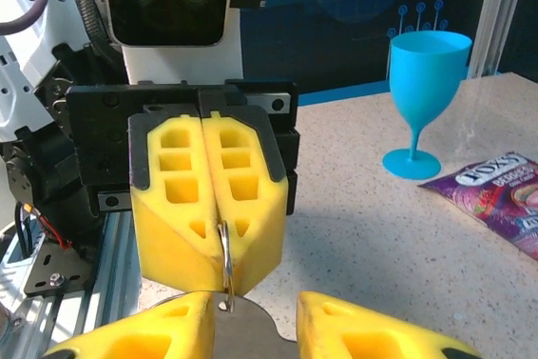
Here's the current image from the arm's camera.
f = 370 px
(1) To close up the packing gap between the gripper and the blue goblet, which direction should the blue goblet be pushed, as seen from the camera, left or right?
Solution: left
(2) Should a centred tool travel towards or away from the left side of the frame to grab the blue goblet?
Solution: away from
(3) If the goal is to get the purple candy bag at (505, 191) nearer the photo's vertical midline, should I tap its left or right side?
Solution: right
